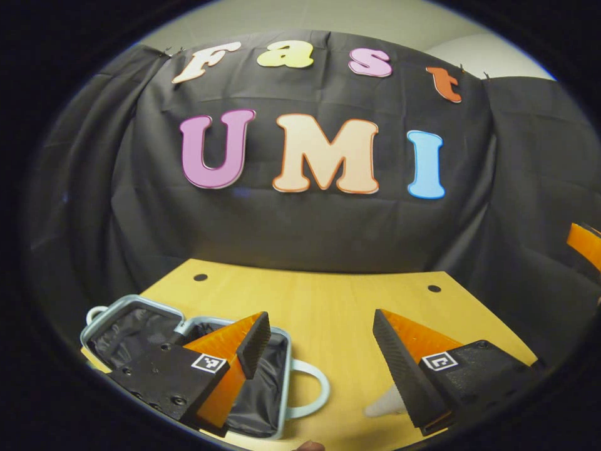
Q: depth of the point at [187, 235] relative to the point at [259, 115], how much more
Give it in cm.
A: 13.1
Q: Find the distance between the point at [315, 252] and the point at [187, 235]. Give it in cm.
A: 50.6
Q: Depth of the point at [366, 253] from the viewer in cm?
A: 69.7
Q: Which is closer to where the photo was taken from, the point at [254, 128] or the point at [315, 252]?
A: point at [254, 128]
